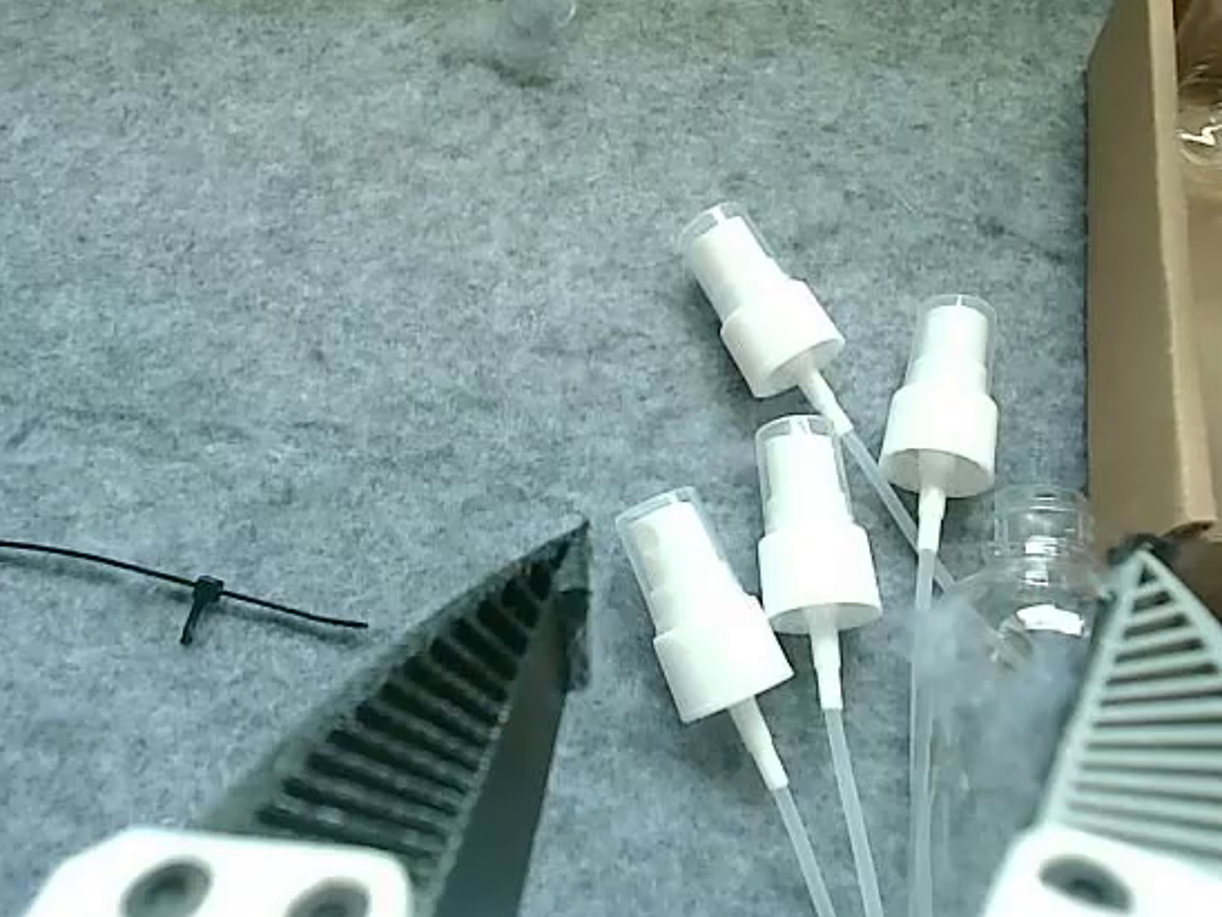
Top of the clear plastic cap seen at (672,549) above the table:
2 cm
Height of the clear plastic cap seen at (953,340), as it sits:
2 cm
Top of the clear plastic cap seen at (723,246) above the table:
2 cm
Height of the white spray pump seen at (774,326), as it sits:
2 cm
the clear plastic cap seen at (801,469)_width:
2 cm
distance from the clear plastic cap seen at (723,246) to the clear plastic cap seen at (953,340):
5 cm
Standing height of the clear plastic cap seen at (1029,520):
3 cm
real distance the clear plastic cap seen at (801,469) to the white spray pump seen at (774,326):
3 cm
